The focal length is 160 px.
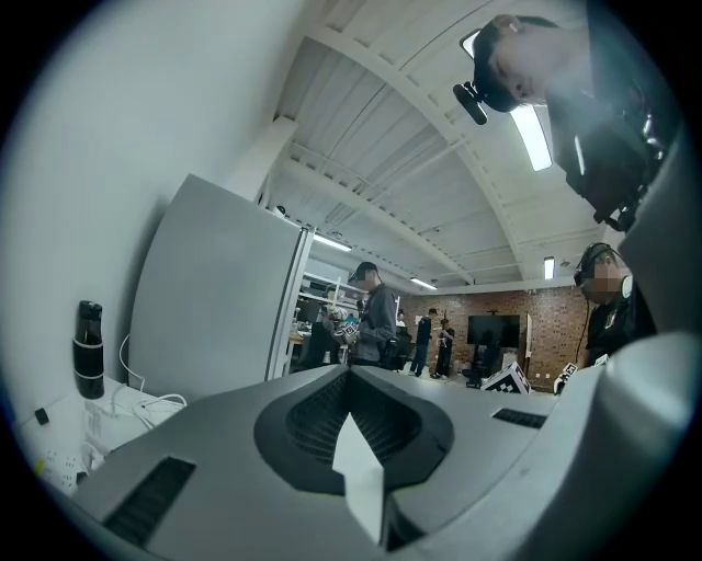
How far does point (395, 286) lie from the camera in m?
4.561

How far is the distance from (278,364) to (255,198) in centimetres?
119.3

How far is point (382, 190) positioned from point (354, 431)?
2.505m

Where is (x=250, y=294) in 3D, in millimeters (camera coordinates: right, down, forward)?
(-354, 50, 541)

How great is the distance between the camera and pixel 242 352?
0.506 metres

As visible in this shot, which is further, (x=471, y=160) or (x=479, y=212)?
(x=479, y=212)

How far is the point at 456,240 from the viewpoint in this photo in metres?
2.841

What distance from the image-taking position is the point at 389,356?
1.254m

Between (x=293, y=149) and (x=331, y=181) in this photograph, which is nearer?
(x=293, y=149)

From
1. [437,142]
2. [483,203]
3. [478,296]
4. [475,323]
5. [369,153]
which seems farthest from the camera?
[478,296]

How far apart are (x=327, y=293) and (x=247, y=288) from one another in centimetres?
319.8

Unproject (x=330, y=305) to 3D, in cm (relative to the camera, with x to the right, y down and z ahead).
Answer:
(-42.9, 55.1, 363.2)

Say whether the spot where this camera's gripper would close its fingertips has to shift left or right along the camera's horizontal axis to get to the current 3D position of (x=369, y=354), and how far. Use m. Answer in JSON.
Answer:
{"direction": "right", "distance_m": 0.137}

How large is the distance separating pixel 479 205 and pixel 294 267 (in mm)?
2602

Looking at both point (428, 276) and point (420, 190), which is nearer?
point (420, 190)

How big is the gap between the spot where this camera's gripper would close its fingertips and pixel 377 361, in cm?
126.8

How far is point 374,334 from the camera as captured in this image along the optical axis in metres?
1.195

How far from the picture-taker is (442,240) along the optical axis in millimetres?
2985

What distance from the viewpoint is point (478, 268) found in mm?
3614

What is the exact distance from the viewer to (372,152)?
1.612 m

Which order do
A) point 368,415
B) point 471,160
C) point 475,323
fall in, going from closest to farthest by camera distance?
point 368,415 < point 471,160 < point 475,323

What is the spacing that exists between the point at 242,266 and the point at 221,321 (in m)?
0.203

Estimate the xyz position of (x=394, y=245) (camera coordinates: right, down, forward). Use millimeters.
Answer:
(988, -770, 3618)

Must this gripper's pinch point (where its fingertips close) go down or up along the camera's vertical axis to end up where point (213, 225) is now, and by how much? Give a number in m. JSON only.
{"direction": "up", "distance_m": 0.241}

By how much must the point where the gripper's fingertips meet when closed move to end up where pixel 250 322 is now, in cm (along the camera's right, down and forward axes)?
(-36.2, 9.8, 42.3)

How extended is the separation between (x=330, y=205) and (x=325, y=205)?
10.0 centimetres

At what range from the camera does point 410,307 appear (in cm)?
504.3
